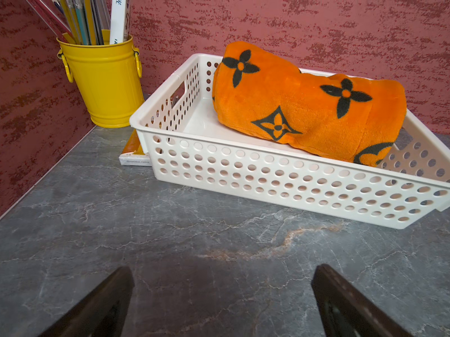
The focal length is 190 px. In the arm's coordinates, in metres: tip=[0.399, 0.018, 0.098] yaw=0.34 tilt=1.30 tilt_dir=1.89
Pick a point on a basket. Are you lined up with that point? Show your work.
Basket: at (205, 156)
Where the gripper would land if it went straight down: (214, 317)
Gap right in the picture ≈ -0.017 m
Gap up in the picture ≈ 0.123 m
Picture right, in the arm's axes = (cos(yaw), sin(yaw)) = (cos(0.34), sin(0.34)) = (0.943, 0.333)
Picture up, in the arm's axes = (-sin(yaw), cos(yaw)) = (-0.333, 0.943)
Move = gap right * picture right + gap up * picture up = -0.017 * (0.943, 0.333) + 0.123 * (-0.333, 0.943) = (-0.057, 0.110) m
Goal = tip + move = (0.399, 0.018) + (-0.057, 0.110) = (0.342, 0.128) m
Length of the move = sqrt((-0.057)^2 + 0.110^2) = 0.124 m
Lined up (within 0.02 m)? 0.124 >= 0.02, so no
